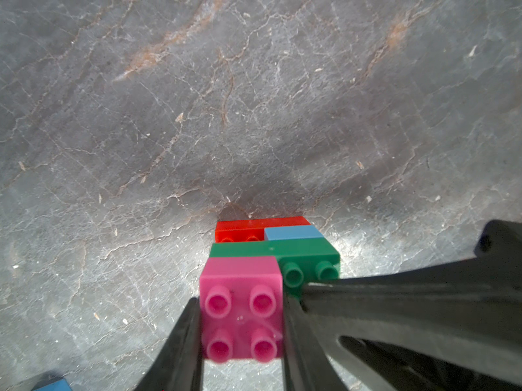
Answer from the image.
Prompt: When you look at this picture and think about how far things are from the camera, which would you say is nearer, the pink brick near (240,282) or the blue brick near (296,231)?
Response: The pink brick

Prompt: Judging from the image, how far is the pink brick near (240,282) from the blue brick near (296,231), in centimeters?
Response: 5.9 cm

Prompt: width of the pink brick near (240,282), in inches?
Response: 1.2 in

